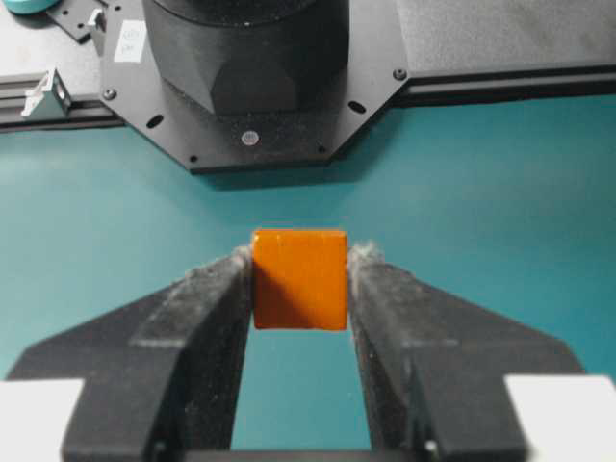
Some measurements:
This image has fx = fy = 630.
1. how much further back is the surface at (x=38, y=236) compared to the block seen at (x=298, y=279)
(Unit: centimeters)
Something like 22.0 cm.
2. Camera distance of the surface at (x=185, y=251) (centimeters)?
I'd say 37.3 cm.
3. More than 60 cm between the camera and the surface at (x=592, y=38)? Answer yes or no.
No.
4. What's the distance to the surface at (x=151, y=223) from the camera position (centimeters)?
38.2 cm from the camera.
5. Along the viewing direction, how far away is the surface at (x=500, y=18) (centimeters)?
43.7 cm from the camera.
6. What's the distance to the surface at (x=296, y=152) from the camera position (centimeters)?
Looks like 37.3 cm.
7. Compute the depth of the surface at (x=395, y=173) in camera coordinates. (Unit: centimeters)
Roughly 39.2 cm.
